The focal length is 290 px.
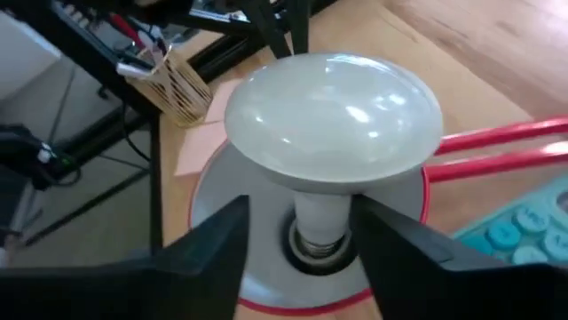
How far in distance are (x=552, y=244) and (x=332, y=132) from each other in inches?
6.78

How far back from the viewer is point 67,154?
51.6cm

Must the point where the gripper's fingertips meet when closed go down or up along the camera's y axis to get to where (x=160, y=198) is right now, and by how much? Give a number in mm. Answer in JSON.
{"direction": "down", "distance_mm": 34}

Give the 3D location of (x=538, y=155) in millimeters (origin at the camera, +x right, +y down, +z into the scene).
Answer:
(180, -4, 200)

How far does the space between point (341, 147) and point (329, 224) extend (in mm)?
49

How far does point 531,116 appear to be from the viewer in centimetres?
23.7

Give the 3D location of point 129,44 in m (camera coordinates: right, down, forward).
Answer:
(-0.215, -0.163, 0.402)

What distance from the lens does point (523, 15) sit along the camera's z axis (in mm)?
292

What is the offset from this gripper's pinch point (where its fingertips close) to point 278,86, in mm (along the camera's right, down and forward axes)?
(-12, -51, 17)

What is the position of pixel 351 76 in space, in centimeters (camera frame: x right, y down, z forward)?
(3.0, -3.6, 12.2)

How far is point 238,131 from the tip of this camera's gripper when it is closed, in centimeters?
4.1

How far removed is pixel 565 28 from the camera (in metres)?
0.264

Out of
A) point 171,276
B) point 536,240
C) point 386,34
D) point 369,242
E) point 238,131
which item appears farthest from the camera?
point 386,34

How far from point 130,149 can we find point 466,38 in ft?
1.726

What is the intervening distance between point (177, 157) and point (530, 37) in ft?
1.427

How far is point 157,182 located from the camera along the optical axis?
415mm

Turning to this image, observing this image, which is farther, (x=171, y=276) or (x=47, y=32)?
(x=47, y=32)

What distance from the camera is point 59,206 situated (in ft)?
5.004

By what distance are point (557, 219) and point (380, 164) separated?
0.549 ft

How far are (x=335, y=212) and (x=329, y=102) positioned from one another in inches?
1.90

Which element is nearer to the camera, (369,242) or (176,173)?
(369,242)

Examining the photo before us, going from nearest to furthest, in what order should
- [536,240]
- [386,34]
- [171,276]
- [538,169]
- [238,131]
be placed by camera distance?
1. [171,276]
2. [238,131]
3. [536,240]
4. [538,169]
5. [386,34]

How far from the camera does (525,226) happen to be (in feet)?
0.599

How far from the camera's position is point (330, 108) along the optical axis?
0.360 ft

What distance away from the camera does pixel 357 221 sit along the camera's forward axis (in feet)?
0.336

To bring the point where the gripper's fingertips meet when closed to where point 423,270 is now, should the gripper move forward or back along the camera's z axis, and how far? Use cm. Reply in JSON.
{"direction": "back", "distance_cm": 4.5}

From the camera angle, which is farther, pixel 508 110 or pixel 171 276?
pixel 508 110
